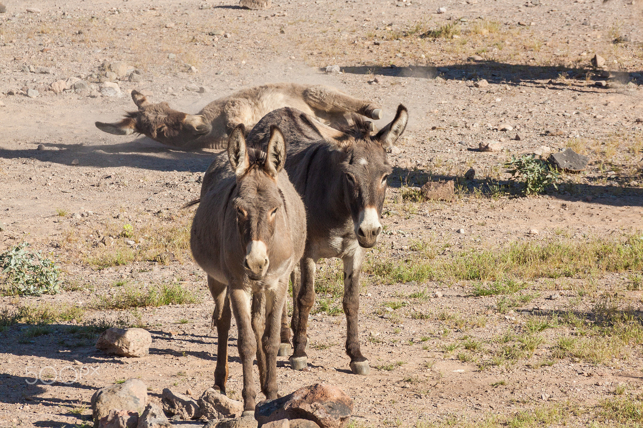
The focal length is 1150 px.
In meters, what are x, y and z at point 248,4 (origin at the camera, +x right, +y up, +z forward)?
(-2.59, 7.48, 41.09)

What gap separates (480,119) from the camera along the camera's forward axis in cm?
2631

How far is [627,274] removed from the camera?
46.2ft

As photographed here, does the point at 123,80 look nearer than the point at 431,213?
No

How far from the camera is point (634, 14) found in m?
39.1

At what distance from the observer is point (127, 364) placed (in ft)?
33.1

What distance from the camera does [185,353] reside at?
35.1ft

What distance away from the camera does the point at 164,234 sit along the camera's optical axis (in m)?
16.9

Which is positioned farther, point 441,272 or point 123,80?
point 123,80

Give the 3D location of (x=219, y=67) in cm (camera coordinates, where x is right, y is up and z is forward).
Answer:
(-287, 414, 3244)

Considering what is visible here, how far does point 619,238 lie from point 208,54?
20148 millimetres

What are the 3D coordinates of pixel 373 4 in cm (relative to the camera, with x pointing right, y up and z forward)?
(191, 764, 4187)

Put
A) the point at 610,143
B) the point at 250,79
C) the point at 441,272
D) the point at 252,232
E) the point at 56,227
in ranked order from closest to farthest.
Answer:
the point at 252,232
the point at 441,272
the point at 56,227
the point at 610,143
the point at 250,79

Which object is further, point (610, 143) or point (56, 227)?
point (610, 143)

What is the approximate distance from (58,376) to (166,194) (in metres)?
11.0

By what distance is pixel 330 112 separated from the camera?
2091 centimetres

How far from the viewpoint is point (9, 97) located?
1128 inches

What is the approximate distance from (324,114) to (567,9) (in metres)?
21.6

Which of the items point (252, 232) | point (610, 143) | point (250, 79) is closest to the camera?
point (252, 232)

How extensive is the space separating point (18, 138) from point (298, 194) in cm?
1635

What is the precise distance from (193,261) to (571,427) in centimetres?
827

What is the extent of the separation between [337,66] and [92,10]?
1393 centimetres

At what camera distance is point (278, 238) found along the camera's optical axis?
7.96 metres
